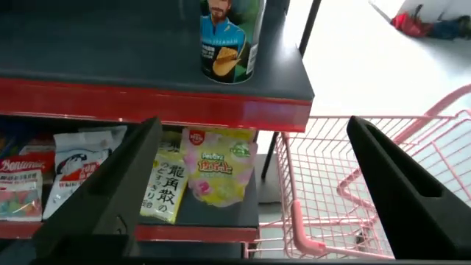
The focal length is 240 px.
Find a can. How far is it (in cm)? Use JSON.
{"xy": [231, 18], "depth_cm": 22.9}
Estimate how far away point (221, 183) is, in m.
0.571
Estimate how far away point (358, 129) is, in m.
0.112
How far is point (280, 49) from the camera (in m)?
0.348
